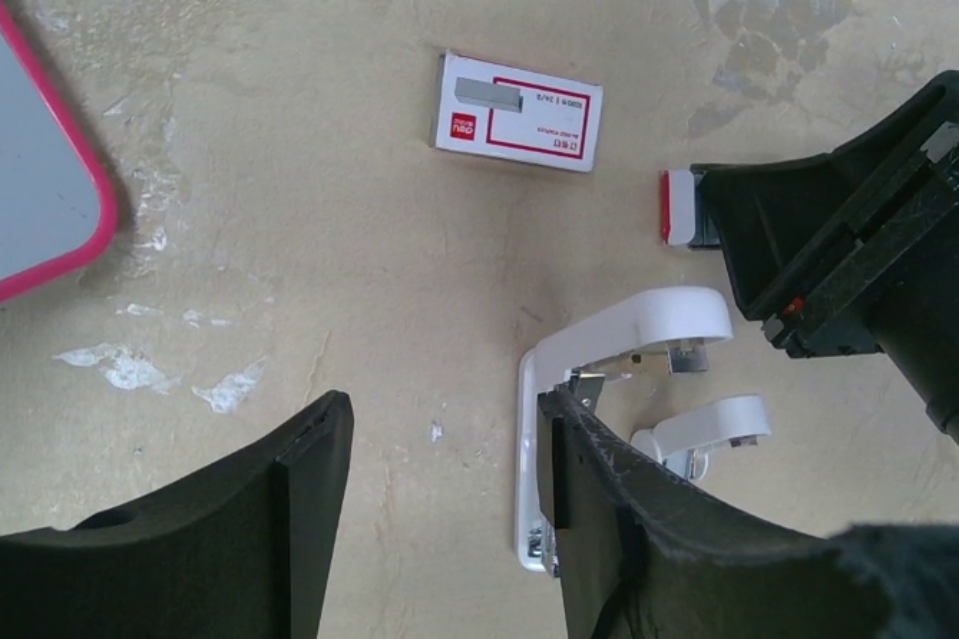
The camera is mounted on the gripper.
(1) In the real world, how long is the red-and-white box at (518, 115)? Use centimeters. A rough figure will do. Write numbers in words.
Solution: Seven centimetres.
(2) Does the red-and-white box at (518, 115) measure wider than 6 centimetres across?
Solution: No.
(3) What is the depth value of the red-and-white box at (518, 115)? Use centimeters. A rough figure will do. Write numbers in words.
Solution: Twenty-five centimetres.
